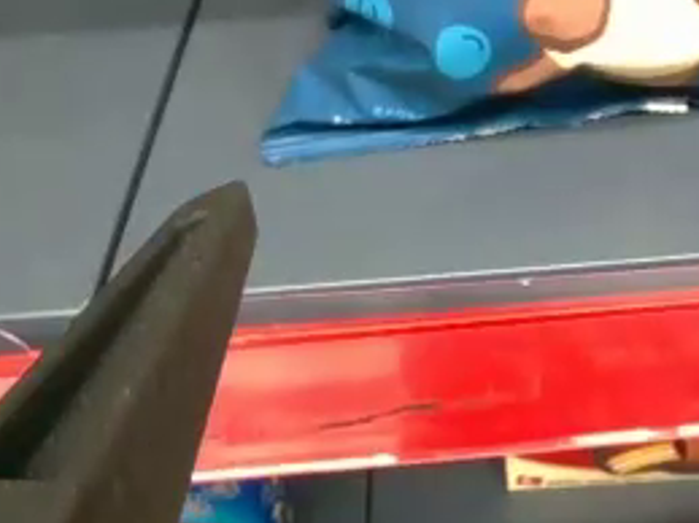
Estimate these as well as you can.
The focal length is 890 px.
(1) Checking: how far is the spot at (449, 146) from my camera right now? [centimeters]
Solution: 26.2 centimeters
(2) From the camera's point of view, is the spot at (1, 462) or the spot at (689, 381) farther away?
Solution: the spot at (689, 381)
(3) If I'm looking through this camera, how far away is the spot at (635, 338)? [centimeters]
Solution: 21.8 centimeters
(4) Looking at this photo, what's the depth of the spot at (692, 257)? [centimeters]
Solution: 21.4 centimeters
